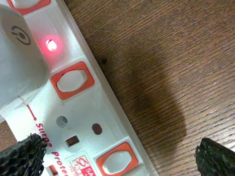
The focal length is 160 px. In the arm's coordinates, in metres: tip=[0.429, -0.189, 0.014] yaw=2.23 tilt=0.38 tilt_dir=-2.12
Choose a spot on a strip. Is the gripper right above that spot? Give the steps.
Strip: pixel (78, 131)
Where the gripper would land: (122, 143)
Gap right in the image ≈ -0.025 m
Gap up in the image ≈ 0.008 m
Image right, in the arm's axes = (cos(yaw), sin(yaw)) = (cos(2.23), sin(2.23)) = (-0.612, 0.790)
Image up, in the arm's axes = (-sin(yaw), cos(yaw)) = (-0.790, -0.612)
Move = gap right × image right + gap up × image up = -0.025 × (-0.612, 0.790) + 0.008 × (-0.790, -0.612) = (0.009, -0.025) m
Goal = tip + move = (0.429, -0.189) + (0.009, -0.025) = (0.438, -0.214) m
Distance to move = √(0.009² + (-0.025)²) = 0.027 m
Lined up (within 0.02 m)? 0.027 ≥ 0.02, so no
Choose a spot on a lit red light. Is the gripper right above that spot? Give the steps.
Lit red light: pixel (52, 44)
Where the gripper would land: (122, 143)
Gap right in the image ≈ -0.041 m
Gap up in the image ≈ 0.058 m
Image right, in the arm's axes = (cos(yaw), sin(yaw)) = (cos(2.23), sin(2.23)) = (-0.612, 0.790)
Image up, in the arm's axes = (-sin(yaw), cos(yaw)) = (-0.790, -0.612)
Move = gap right × image right + gap up × image up = -0.041 × (-0.612, 0.790) + 0.058 × (-0.790, -0.612) = (-0.021, -0.068) m
Goal = tip + move = (0.429, -0.189) + (-0.021, -0.068) = (0.408, -0.257) m
Distance to move = √((-0.021)² + (-0.068)²) = 0.071 m
Lined up (within 0.02 m)? 0.071 ≥ 0.02, so no
